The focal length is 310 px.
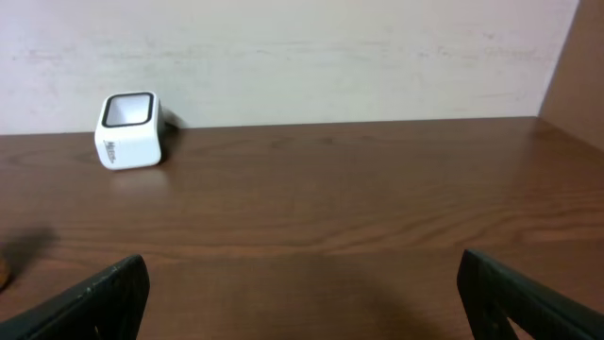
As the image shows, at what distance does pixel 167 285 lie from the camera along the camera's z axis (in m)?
0.284

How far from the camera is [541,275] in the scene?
287 mm

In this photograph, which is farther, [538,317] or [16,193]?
[16,193]

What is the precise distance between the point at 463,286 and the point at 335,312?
0.610 ft

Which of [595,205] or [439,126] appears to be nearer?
[595,205]

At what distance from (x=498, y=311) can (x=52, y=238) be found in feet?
1.388

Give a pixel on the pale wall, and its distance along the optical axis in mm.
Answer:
(359, 57), 558 mm

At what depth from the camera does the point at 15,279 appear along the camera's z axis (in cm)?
29.4

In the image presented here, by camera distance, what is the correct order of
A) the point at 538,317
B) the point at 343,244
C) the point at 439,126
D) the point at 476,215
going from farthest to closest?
1. the point at 439,126
2. the point at 476,215
3. the point at 343,244
4. the point at 538,317

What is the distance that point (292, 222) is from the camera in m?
0.359

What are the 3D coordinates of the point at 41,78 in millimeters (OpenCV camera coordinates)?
(-462, -161, 544)

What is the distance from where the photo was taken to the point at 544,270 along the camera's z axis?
11.52 inches

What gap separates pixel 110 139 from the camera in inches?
17.43

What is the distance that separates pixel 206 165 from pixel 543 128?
62.0cm

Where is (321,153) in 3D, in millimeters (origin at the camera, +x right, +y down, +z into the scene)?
(36, -25, 503)

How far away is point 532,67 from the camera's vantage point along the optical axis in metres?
0.586

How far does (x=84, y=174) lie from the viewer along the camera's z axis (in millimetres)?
459

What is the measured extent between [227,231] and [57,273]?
16.8cm
